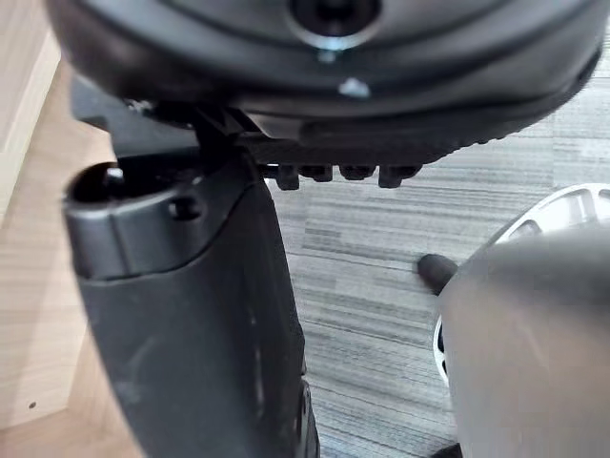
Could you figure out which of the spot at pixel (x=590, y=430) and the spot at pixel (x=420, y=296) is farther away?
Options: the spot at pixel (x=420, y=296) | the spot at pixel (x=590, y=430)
the spot at pixel (x=420, y=296)

